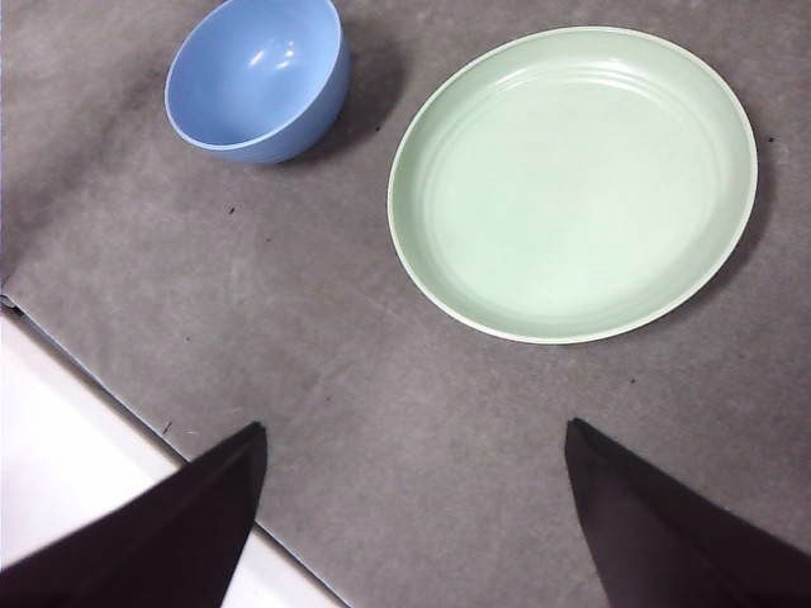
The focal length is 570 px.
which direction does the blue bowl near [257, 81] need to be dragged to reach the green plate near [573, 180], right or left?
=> right
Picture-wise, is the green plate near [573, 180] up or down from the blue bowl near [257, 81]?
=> down
